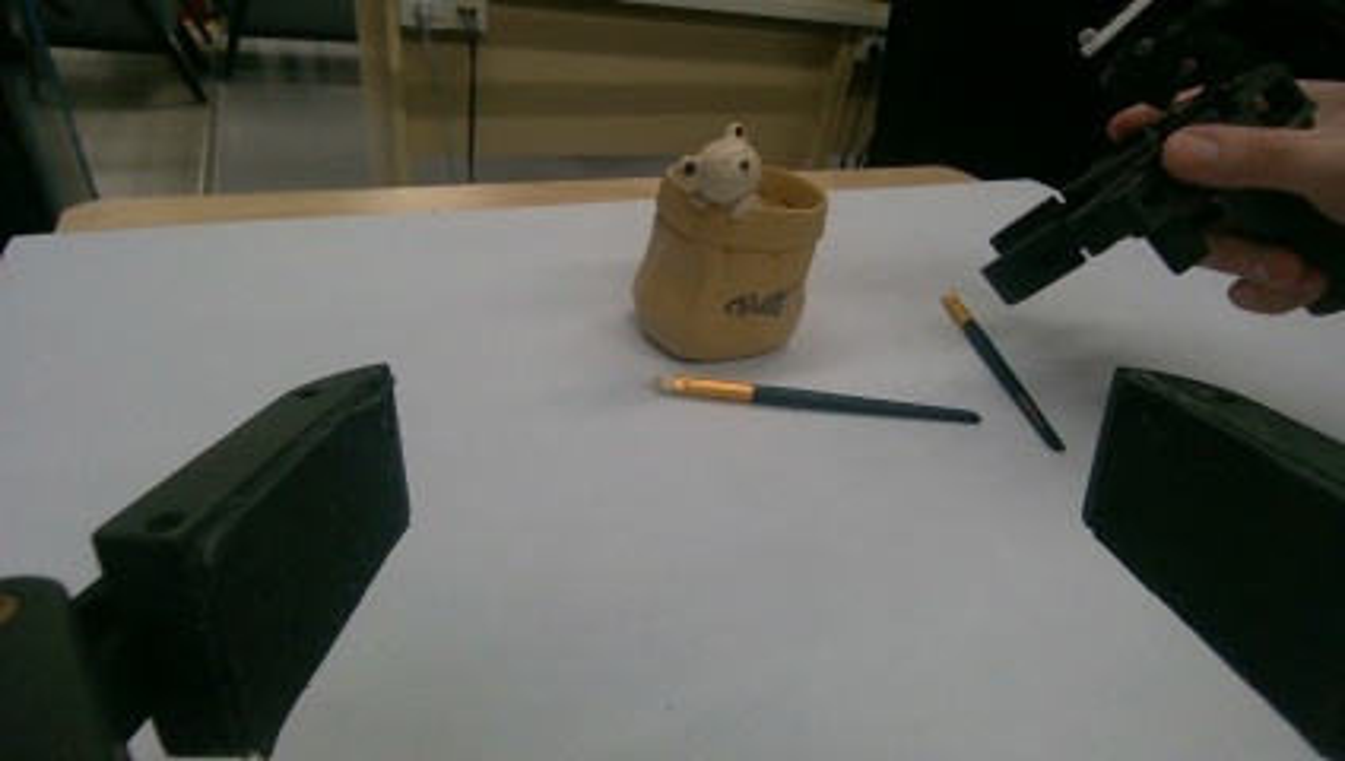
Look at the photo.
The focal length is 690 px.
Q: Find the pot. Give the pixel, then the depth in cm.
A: <731, 242>, 29.4 cm
